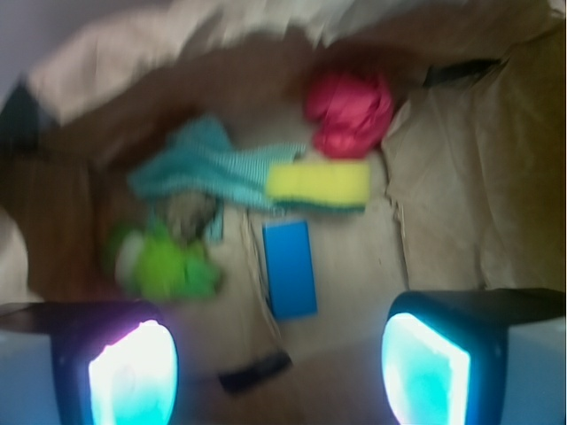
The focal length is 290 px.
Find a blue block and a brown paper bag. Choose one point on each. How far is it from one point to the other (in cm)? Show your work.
Blue block: at (291, 268), depth ≈ 19.0 cm
Brown paper bag: at (461, 177), depth ≈ 20.2 cm
Gap in the image plane ≈ 13.7 cm
Depth gap = 20.2 - 19.0 = 1.2 cm
Total distance = √(gap in the image plane² + depth gap²) = √(13.7² + 1.2²) = 13.8 cm
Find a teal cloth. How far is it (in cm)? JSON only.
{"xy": [208, 168], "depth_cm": 17.4}
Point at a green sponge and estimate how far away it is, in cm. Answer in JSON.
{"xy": [319, 184], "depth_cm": 16.1}
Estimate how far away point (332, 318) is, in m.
0.204
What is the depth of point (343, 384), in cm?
19.4
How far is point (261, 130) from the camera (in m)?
0.204
